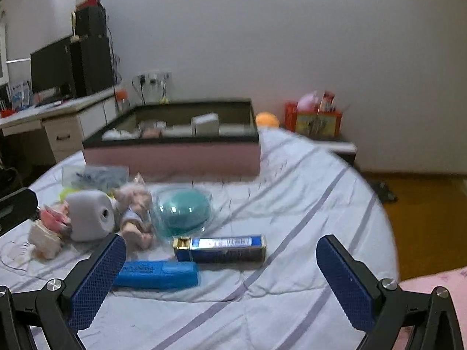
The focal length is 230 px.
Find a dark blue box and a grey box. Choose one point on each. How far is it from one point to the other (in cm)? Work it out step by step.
Dark blue box: pixel (224, 248), depth ≈ 18.4 cm
Grey box: pixel (91, 214), depth ≈ 19.0 cm
Difference in the image plane ≈ 12.8 cm
Depth difference = 19.0 − 18.4 = 0.6 cm
Distance = √(difference in the image plane² + depth difference²) = √(12.8² + 0.6²) = 12.8 cm
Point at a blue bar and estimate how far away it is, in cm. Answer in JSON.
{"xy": [158, 274], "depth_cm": 16.3}
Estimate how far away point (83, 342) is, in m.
0.110
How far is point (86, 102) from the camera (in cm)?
104.9
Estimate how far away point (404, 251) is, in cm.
91.3
